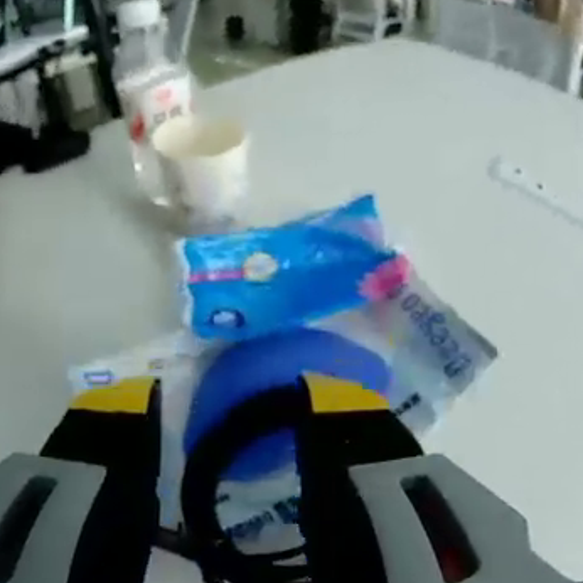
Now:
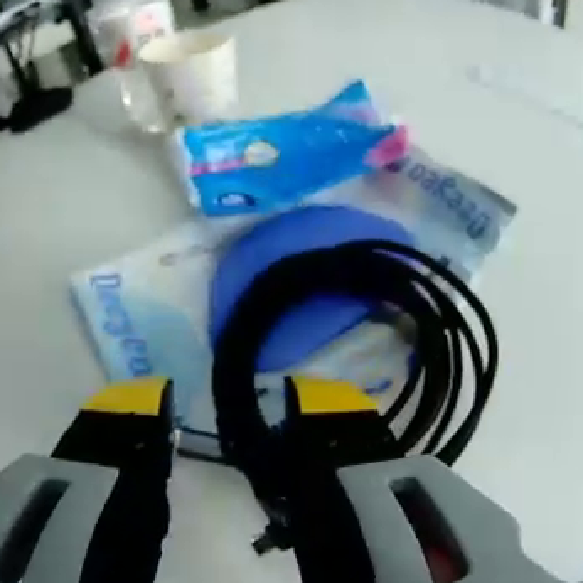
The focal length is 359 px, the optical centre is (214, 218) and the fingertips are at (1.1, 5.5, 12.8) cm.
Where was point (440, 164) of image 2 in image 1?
[435, 295]
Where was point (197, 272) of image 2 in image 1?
[182, 381]
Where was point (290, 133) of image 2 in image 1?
[292, 247]
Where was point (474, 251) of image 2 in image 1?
[446, 391]
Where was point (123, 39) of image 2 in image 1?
[139, 113]
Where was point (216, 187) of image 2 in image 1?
[210, 300]
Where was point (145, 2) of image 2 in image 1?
[165, 78]
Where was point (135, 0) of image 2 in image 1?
[155, 75]
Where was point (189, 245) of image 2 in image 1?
[177, 352]
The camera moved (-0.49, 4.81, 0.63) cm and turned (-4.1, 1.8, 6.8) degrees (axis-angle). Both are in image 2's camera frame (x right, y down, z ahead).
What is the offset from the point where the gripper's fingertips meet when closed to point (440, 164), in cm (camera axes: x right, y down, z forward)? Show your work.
Same point in image 1: (435, 295)
Lens distortion: too large to triangulate
Depth ≈ 17.1 cm
Right of the camera ≈ 12.7 cm
Down from the camera ≈ -3.1 cm
From the fingertips = (right, down, depth) - fingertips = (12.7, -3.1, 17.1) - (1.1, 5.5, 12.8) = (11.6, -8.6, 4.3) cm
If I closed now, would that point be between the fingertips? no
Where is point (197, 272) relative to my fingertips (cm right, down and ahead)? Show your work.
Same point in image 1: (182, 381)
Lens distortion: too large to triangulate
Depth ≈ 17.7 cm
Right of the camera = (x - centre x) * depth / focal length = (197 - 214) * 17.7 / 359 = -0.8 cm
Down from the camera = (y - centre y) * depth / focal length = (272 - 218) * 17.7 / 359 = 2.7 cm
From the fingertips = (right, down, depth) - fingertips = (-0.8, 2.7, 17.7) - (1.1, 5.5, 12.8) = (-1.9, -2.8, 4.9) cm
If I closed now, would that point be between the fingertips? no
